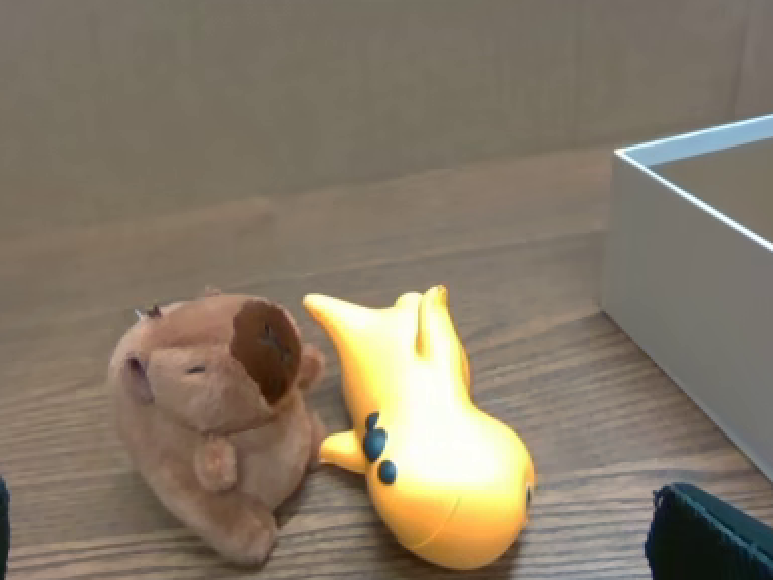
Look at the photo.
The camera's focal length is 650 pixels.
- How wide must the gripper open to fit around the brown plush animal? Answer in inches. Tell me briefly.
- roughly 3.9 in
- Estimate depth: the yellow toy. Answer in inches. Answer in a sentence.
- It's about 9.4 in away.
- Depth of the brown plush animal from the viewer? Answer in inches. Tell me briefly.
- Estimated at 9.7 in.
